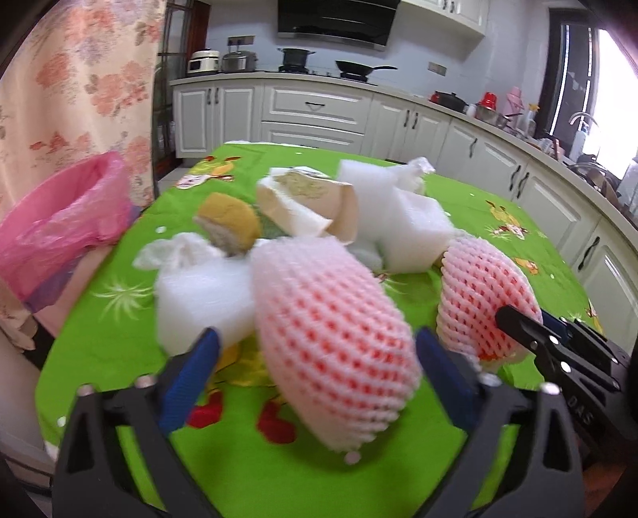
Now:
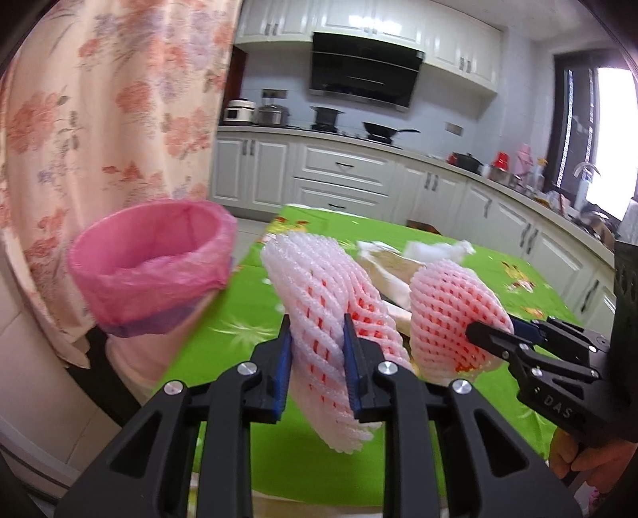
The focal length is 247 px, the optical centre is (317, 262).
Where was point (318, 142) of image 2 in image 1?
[285, 83]
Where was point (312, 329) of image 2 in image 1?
moved
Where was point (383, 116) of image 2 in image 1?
[360, 55]
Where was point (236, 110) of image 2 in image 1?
[199, 61]
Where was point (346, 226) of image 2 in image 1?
[285, 157]
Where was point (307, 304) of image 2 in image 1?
moved
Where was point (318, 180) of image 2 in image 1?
[287, 122]
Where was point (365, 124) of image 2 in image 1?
[338, 63]
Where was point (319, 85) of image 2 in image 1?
[289, 28]
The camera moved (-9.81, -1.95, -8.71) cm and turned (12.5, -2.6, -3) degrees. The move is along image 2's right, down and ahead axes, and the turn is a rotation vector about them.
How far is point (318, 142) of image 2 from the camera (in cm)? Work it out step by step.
In image 1: (285, 83)
Lens distortion: too large to triangulate
Estimated depth ≈ 164.0 cm
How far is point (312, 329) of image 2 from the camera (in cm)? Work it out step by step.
In image 1: it moved, so can't triangulate
Estimated depth ≈ 9.9 cm
